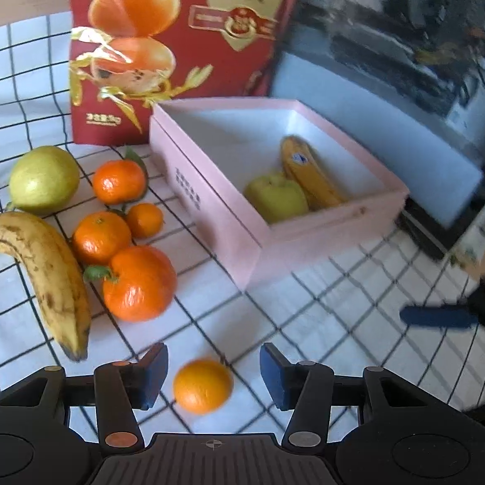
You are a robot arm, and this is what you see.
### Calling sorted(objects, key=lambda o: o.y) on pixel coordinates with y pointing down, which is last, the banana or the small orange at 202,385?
the small orange

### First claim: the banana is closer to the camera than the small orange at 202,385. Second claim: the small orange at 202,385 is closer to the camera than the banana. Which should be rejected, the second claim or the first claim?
the first claim

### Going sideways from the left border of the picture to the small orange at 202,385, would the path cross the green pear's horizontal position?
no

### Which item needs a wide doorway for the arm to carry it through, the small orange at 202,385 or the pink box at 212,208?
the pink box

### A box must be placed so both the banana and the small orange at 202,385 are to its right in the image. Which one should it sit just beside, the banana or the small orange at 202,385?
the small orange

